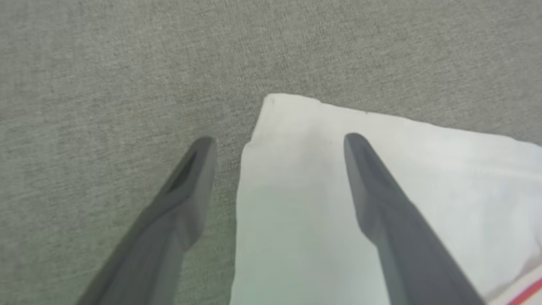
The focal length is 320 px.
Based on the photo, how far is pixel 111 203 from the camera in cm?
14.5

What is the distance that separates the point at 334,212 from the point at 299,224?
16mm

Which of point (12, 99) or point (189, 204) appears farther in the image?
point (12, 99)

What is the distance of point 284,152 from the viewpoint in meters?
0.151

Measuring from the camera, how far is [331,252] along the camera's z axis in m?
0.143

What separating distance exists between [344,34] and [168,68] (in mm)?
91

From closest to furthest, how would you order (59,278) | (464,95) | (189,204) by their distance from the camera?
(189,204) → (59,278) → (464,95)

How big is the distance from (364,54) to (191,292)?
0.137 meters

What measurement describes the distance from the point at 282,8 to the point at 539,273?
178 mm

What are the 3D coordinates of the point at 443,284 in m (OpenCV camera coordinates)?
(0.031, 0.024, 0.059)

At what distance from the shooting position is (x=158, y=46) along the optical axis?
0.160 meters

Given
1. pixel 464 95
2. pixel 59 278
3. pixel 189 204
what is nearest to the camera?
pixel 189 204

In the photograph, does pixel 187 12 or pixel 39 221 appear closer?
pixel 39 221

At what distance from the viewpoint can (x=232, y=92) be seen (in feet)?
0.513

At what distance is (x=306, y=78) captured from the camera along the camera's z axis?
6.25 inches

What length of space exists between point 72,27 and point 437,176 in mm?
192

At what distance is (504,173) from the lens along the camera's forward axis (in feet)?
0.493

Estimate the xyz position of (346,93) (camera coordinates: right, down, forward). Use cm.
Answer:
(3.8, -3.0, 15.8)

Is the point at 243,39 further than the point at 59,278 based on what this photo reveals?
Yes

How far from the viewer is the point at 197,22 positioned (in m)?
0.164

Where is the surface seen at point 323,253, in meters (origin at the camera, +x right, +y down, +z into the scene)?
(0.023, 0.043, 0.143)

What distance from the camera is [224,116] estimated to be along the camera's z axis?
0.154 m

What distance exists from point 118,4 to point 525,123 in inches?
8.75
